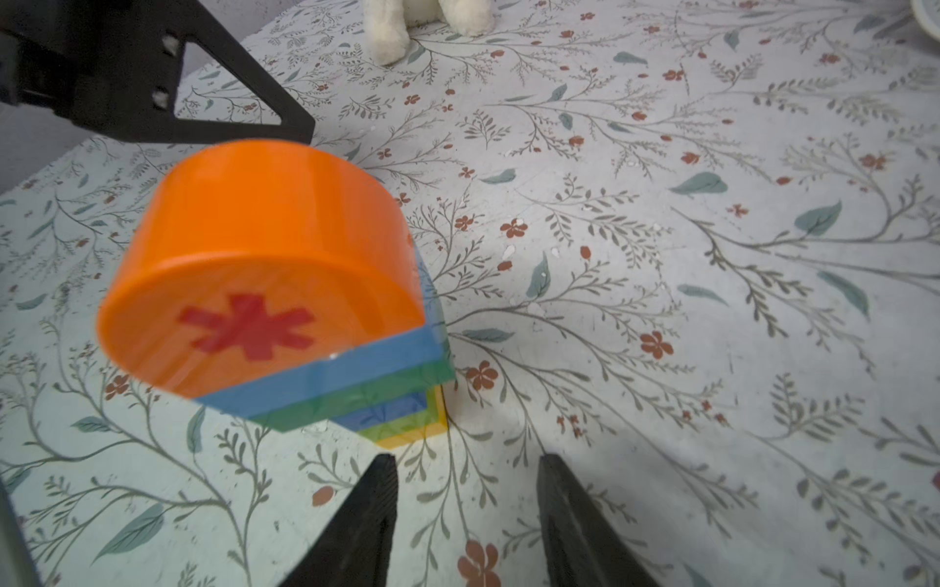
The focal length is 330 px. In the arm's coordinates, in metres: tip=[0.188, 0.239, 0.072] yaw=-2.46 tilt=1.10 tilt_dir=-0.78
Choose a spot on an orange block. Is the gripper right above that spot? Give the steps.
Orange block: pixel (269, 272)
Where the gripper would land: (497, 497)
Error right in the picture ≈ -0.021 m
Error up in the picture ≈ 0.020 m
Picture right, in the arm's axes = (cos(yaw), sin(yaw)) = (cos(-2.46), sin(-2.46)) = (-0.777, -0.630)
Picture up, in the arm's axes = (-sin(yaw), cos(yaw)) = (0.630, -0.777)
Move = error right · picture right + error up · picture up = -0.021 · (-0.777, -0.630) + 0.020 · (0.630, -0.777) = (0.029, -0.002) m
New position = tip + move = (0.188, 0.239) + (0.029, -0.002) = (0.217, 0.237) m
Length of the move = √(0.029² + (-0.002)²) = 0.029 m
Lined up (within 0.02 m)? 0.029 ≥ 0.02, so no
